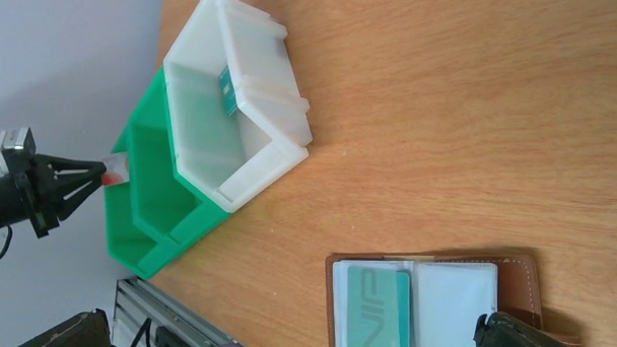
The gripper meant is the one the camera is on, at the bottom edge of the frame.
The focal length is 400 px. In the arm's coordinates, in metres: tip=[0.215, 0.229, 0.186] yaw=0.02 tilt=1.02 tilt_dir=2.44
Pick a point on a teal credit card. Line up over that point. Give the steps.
Teal credit card: at (379, 291)
Spot straight below the gripper: (553, 290)
Gap right in the image ~ -0.105 m
Gap up in the image ~ -0.008 m
Image right, in the arm's axes = (cos(yaw), sin(yaw)) = (cos(0.02), sin(0.02)) = (1.000, 0.020)
Image up, in the arm's axes = (-sin(yaw), cos(yaw)) = (-0.020, 1.000)
Move = gap right * image right + gap up * image up = -0.105 * (1.000, 0.020) + (-0.008) * (-0.020, 1.000) = (-0.105, -0.010) m
New position = tip + move = (0.215, 0.229) + (-0.105, -0.010) = (0.110, 0.219) m
Distance to move = sqrt((-0.105)**2 + (-0.010)**2) = 0.105 m
Lined up already (within 0.02 m)? 0.105 >= 0.02, so no
